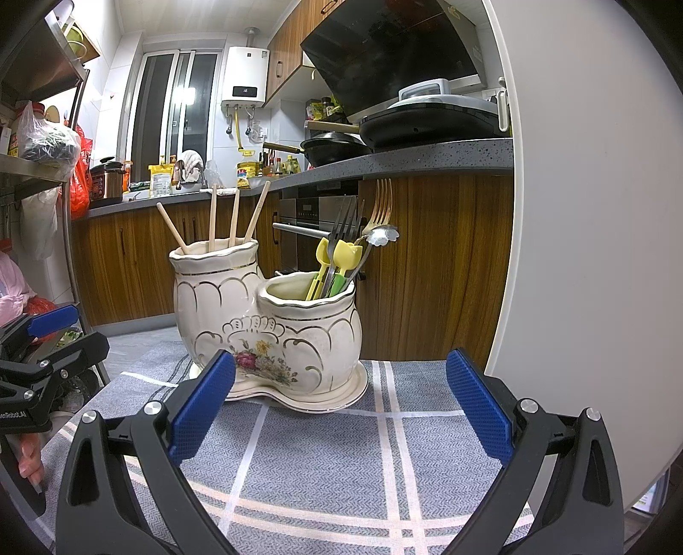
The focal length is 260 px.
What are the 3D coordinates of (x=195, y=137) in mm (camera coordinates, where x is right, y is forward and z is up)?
(-1166, 1693, 1167)

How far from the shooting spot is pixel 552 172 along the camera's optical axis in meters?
0.160

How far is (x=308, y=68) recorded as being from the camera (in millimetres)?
1170

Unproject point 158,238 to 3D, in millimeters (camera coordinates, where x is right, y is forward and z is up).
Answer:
(-1019, 1229, 236)

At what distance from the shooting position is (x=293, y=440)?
193 mm

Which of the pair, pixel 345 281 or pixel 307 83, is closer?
pixel 345 281

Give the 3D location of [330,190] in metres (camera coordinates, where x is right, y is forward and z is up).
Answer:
(-0.025, 0.805, 0.286)

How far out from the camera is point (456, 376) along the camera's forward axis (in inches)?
3.73

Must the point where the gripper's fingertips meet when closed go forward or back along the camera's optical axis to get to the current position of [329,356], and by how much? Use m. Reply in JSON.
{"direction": "forward", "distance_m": 0.065}

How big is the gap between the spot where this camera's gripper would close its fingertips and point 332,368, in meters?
0.077

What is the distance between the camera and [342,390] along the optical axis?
219mm

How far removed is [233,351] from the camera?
0.654 feet

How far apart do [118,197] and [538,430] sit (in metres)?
1.864

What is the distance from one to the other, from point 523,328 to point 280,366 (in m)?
0.232

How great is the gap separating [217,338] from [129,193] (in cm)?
201.6

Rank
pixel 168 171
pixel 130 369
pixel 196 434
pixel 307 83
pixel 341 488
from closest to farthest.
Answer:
pixel 196 434 → pixel 341 488 → pixel 130 369 → pixel 307 83 → pixel 168 171

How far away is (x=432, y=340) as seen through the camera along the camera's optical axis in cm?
47.1

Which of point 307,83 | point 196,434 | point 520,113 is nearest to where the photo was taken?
point 196,434

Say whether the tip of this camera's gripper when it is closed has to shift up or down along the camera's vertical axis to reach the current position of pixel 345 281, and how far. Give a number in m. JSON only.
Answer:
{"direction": "up", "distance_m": 0.035}

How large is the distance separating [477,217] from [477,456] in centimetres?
32.4

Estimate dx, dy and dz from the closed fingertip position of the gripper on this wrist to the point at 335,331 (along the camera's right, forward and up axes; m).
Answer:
(-0.003, 0.067, -0.003)

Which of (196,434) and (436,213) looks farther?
(436,213)

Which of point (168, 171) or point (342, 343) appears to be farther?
point (168, 171)

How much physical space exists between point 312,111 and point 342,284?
1729 mm

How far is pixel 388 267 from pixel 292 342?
0.401m

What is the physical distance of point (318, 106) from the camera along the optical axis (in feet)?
4.889

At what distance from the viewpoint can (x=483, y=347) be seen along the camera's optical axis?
374 millimetres
